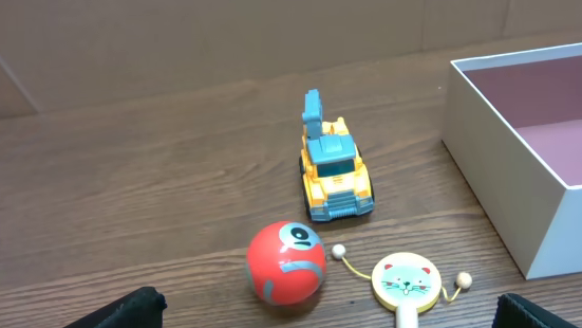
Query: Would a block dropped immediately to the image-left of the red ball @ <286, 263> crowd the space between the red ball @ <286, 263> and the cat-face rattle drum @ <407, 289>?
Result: no
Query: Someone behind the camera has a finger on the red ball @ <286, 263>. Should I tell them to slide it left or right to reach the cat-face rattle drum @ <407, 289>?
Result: right
